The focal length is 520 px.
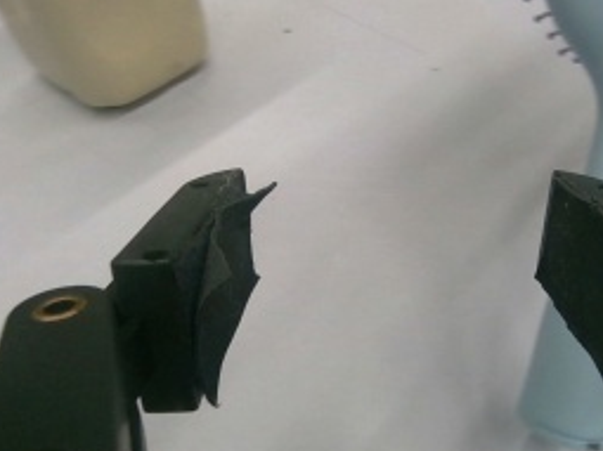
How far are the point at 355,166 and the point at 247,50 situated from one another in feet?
0.39

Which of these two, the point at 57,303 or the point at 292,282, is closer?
the point at 57,303

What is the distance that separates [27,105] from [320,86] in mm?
160

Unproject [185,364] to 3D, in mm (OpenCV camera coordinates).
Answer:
(-18, 22, 82)

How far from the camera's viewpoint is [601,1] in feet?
0.39

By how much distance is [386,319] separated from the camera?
0.20m

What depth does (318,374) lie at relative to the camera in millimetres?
193

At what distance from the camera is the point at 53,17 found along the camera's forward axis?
0.25 meters

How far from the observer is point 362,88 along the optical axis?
0.30 metres

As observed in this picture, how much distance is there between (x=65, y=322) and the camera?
2.96 inches

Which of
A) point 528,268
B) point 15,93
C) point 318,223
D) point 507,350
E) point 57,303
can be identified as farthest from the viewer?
point 15,93

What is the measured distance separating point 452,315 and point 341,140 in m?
0.11

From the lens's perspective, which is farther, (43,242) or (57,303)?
(43,242)

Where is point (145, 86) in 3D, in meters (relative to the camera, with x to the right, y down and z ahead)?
(-0.081, -0.074, 0.289)

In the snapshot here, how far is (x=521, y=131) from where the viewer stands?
0.887 ft

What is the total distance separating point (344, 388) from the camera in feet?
0.62

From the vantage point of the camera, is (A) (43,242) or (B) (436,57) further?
(B) (436,57)

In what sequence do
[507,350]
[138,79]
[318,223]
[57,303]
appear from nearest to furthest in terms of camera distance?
[57,303] → [507,350] → [318,223] → [138,79]

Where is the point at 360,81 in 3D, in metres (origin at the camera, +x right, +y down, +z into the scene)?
(0.036, -0.085, 0.303)

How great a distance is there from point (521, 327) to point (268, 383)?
0.10 meters

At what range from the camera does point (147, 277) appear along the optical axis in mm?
78

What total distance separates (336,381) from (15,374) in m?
0.14

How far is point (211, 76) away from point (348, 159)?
0.10 m
